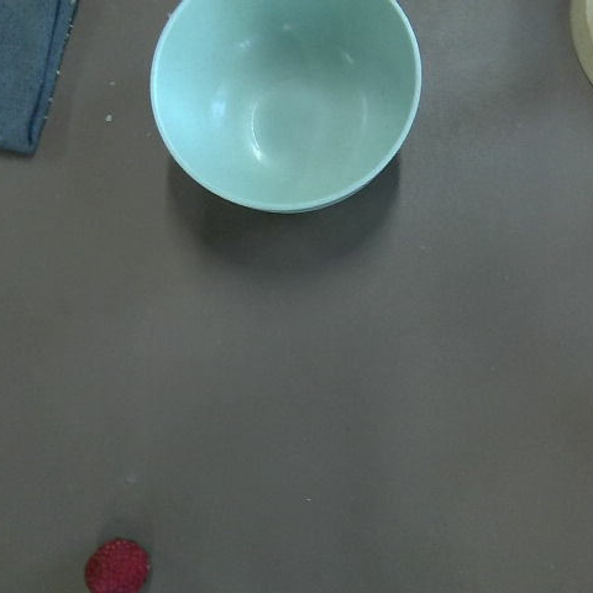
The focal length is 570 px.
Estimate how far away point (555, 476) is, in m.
0.31
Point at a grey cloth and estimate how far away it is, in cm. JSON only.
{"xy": [4, 43], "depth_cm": 34.3}
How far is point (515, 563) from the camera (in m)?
0.31
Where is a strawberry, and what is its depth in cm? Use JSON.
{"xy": [116, 568], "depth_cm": 29.1}
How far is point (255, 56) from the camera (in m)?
0.33
